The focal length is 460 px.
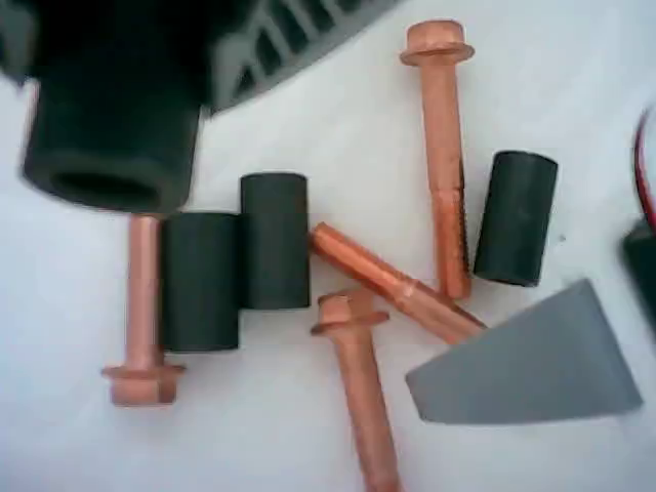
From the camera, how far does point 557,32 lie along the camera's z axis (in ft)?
0.879

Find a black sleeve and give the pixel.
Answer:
(114, 123)

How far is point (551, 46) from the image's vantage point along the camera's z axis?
26.8 cm

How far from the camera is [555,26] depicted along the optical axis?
268mm

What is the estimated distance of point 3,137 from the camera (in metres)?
0.265
